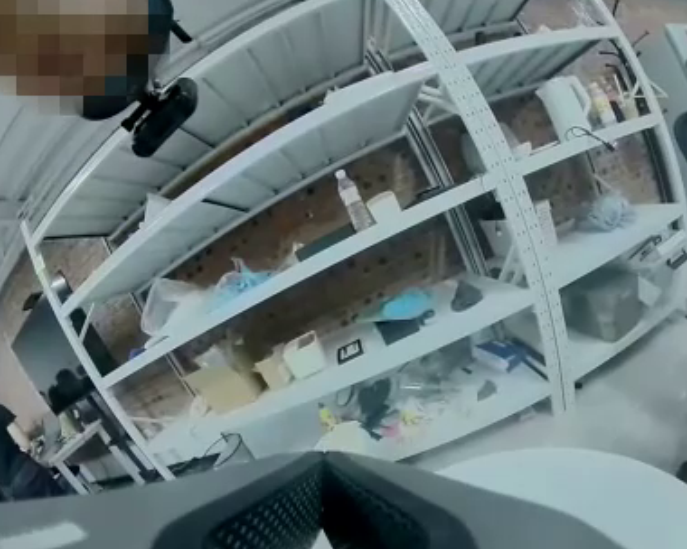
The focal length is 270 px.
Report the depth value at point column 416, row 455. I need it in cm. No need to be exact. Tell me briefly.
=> The z-distance from the camera to point column 416, row 455 is 108 cm.
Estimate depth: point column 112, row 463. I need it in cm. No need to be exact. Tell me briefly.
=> In this image, the depth of point column 112, row 463 is roughly 174 cm.
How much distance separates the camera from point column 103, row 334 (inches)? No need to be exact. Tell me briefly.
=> Point column 103, row 334 lies at roughly 65 in from the camera.
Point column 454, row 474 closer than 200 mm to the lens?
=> No.
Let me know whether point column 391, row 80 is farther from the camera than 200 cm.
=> No.
